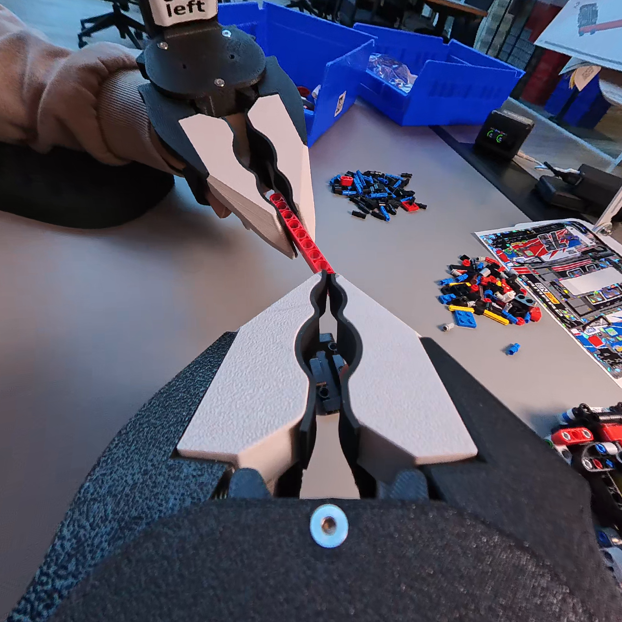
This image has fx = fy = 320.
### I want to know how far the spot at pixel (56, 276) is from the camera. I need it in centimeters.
about 23.7 centimeters

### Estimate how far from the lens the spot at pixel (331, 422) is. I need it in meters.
about 0.196 meters

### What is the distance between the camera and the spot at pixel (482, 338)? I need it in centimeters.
about 25.9 centimeters

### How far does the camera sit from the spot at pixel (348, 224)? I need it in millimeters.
about 335 millimeters

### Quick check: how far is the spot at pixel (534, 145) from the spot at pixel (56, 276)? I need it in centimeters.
about 384.7 centimeters

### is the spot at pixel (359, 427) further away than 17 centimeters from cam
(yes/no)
no

